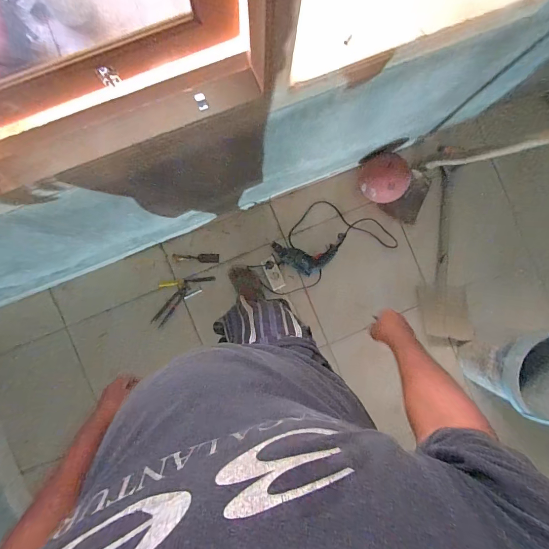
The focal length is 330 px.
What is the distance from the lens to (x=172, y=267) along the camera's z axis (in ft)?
4.672

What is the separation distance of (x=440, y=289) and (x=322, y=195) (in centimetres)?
69.4

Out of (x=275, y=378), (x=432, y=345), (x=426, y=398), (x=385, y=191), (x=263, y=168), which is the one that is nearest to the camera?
(x=275, y=378)

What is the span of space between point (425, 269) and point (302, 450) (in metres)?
1.465

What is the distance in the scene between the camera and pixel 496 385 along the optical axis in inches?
49.67

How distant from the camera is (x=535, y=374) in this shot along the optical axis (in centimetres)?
127.4

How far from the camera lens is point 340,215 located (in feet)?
4.719

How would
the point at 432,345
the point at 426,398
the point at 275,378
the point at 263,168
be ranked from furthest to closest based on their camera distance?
the point at 432,345 → the point at 263,168 → the point at 426,398 → the point at 275,378

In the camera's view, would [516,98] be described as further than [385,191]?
Yes

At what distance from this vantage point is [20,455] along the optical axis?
1.335 metres

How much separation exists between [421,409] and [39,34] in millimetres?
1983

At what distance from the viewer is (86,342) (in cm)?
143.4

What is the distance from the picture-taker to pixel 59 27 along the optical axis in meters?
1.456

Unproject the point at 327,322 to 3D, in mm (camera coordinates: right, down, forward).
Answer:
(230, 210, 1445)

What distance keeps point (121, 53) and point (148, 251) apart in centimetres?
95.4

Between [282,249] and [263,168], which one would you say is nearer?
[263,168]

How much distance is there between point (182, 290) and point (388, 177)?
972 millimetres

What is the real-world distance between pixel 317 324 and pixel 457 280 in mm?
661

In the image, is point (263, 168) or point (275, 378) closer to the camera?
point (275, 378)

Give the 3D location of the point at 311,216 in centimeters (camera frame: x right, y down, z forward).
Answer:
(15.9, -25.3, 143.7)

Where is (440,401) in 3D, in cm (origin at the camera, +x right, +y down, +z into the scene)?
(22.2, 16.9, 44.3)

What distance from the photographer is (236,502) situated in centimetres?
21.6

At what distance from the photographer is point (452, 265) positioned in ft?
4.931
